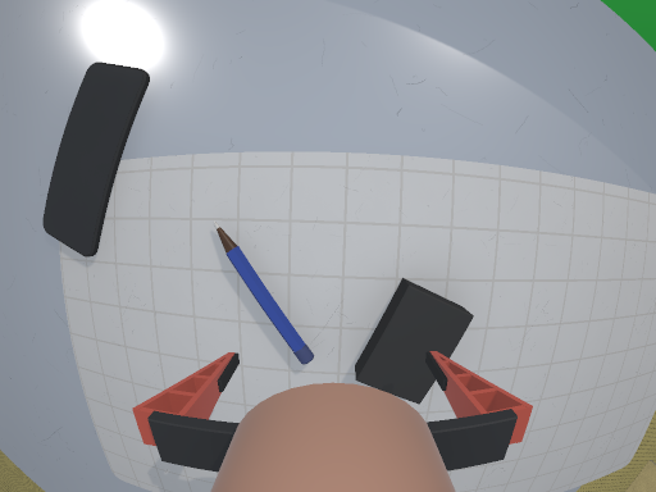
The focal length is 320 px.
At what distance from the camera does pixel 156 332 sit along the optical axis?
21.0 cm

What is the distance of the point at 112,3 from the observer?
0.597 feet

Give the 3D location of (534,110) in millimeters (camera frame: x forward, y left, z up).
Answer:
(181, -145, 95)

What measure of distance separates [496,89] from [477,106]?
0.073 ft

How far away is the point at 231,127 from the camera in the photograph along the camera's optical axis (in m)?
0.192

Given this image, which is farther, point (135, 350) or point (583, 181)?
point (135, 350)

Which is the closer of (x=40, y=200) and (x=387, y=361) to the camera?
(x=387, y=361)

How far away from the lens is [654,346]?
194 mm

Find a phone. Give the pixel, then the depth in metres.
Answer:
[92,154], 0.189 metres

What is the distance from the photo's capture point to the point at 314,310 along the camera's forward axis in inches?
7.95

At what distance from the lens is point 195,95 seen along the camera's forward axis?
190 mm

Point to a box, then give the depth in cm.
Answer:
[409,341], 17.9 cm

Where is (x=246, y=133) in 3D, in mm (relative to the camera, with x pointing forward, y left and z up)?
(192, 51, 71)

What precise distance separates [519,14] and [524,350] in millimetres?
255

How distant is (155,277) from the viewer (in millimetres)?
205

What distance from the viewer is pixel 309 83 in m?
0.187

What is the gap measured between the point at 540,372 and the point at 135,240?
31.9 cm

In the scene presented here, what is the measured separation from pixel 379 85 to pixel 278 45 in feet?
0.238

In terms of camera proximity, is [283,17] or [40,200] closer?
[283,17]

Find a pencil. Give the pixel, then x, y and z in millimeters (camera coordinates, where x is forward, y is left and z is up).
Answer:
(264, 297), at (193, 39, -32)
